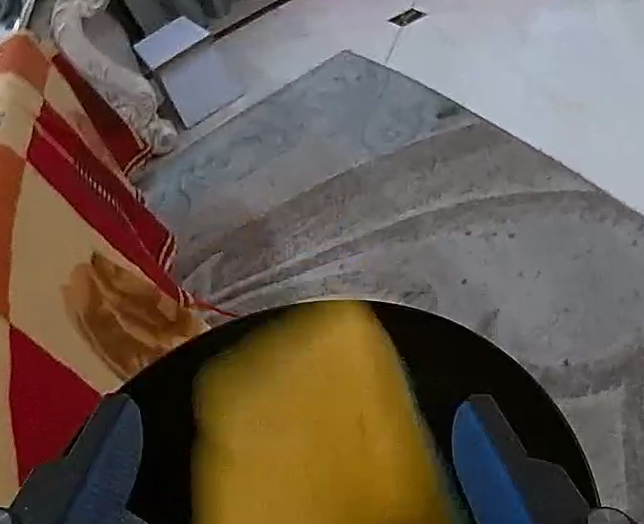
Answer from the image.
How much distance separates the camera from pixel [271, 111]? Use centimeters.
135.3 cm.

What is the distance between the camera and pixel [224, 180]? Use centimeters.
121.1 cm.

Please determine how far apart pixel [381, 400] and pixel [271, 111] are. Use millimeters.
1252 mm.

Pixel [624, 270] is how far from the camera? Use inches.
29.0 in.

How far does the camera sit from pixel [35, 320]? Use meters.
0.350 m.

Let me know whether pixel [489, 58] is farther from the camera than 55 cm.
Yes.

